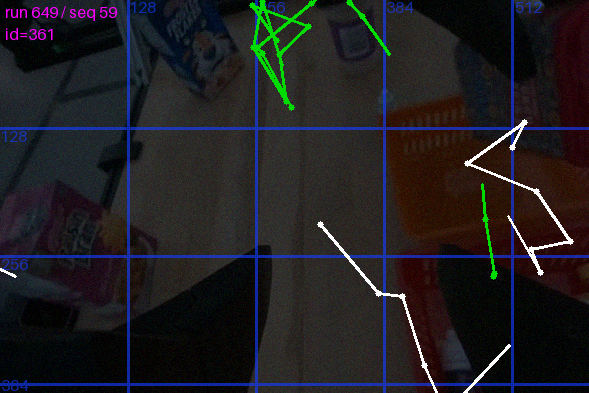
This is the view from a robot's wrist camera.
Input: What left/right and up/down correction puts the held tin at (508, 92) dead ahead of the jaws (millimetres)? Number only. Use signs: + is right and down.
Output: [84, -43]
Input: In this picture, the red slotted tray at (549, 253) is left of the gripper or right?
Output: right
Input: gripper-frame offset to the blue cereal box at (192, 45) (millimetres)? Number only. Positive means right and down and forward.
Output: [-153, -78, 328]
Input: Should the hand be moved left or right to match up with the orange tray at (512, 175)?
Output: right
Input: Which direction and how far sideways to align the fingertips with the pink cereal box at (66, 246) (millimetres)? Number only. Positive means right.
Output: -195
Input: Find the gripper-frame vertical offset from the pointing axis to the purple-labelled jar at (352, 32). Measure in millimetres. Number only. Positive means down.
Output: -87
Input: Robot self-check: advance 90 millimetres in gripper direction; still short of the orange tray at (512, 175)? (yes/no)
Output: Yes.
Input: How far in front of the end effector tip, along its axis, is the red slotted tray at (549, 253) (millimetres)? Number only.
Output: 106
